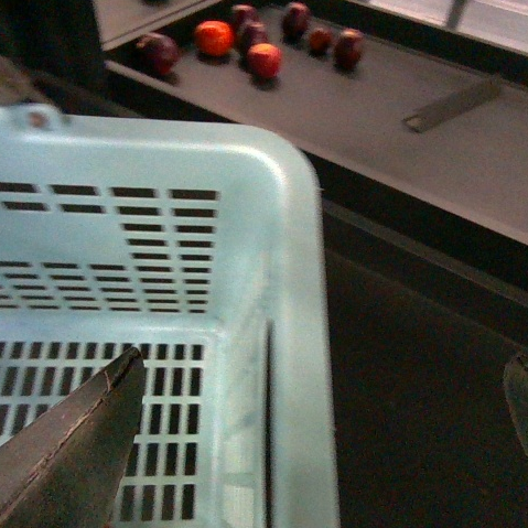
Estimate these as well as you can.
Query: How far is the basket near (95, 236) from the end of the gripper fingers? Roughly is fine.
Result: I estimate 8 in.
